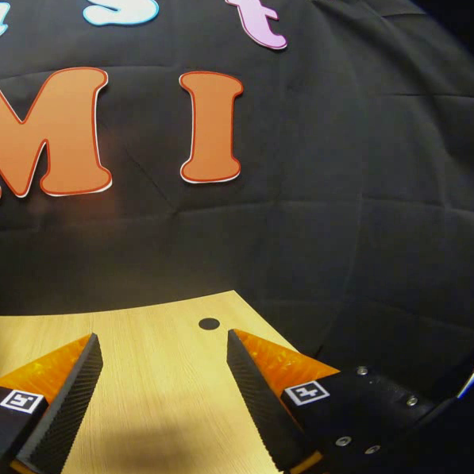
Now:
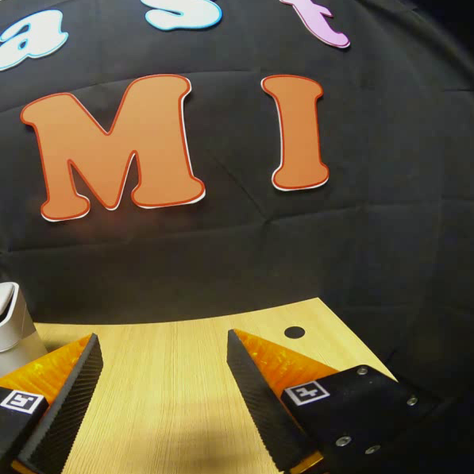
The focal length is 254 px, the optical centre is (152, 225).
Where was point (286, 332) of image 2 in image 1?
[200, 323]
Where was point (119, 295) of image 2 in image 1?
[30, 286]
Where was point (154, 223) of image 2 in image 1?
[62, 211]
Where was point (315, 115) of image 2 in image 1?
[231, 111]
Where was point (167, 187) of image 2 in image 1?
[74, 176]
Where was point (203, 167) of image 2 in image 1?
[112, 158]
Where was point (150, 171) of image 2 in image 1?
[59, 159]
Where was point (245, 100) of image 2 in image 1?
[162, 94]
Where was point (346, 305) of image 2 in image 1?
[262, 298]
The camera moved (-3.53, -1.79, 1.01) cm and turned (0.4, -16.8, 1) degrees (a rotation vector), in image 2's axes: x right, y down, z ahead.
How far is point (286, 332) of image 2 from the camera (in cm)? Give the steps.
In image 1: (200, 323)
Lens distortion: too large to triangulate
Depth by eye ≈ 43.6 cm
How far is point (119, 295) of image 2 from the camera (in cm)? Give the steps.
In image 1: (30, 286)
Lens distortion: too large to triangulate
Depth by eye ≈ 52.7 cm
